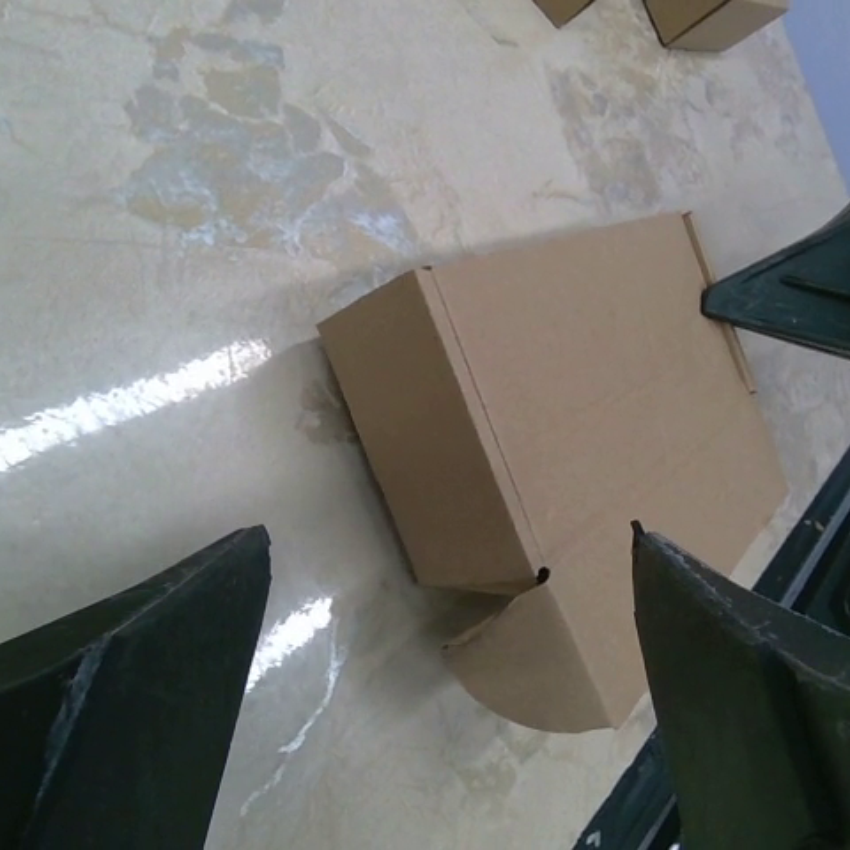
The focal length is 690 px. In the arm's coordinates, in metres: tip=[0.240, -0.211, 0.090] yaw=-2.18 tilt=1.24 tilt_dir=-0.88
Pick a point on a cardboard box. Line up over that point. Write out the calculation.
Cardboard box: pixel (548, 397)
Going straight down, the gripper lands at: (291, 575)
Offset right in the picture ≈ 0.052 m
Offset up in the picture ≈ 0.052 m
Picture right, in the arm's axes = (cos(yaw), sin(yaw)) = (cos(-2.18), sin(-2.18)) = (-0.572, -0.820)
Picture up, in the arm's axes = (-sin(yaw), cos(yaw)) = (0.820, -0.572)
Move = offset right × picture right + offset up × picture up = 0.052 × (-0.572, -0.820) + 0.052 × (0.820, -0.572) = (0.013, -0.072) m
Goal = tip + move = (0.240, -0.211) + (0.013, -0.072) = (0.253, -0.283) m
Length of the move = √(0.013² + (-0.072)²) = 0.073 m
Lined up before moving (within 0.02 m)? 0.073 ≥ 0.02, so no
